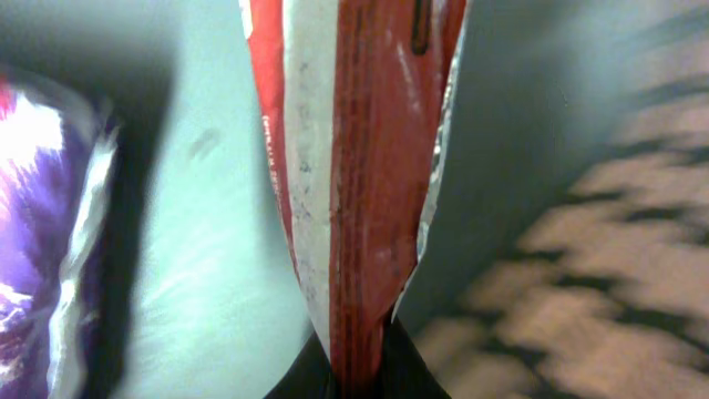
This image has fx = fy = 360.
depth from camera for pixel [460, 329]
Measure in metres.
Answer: 0.146 m
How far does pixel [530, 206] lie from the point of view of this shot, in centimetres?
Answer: 16.3 cm
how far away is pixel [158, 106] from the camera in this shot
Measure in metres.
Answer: 0.117 m
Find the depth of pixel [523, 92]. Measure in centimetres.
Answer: 15.0 cm
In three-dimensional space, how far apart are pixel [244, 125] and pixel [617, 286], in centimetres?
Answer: 14.0 cm
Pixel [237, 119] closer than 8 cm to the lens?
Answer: no
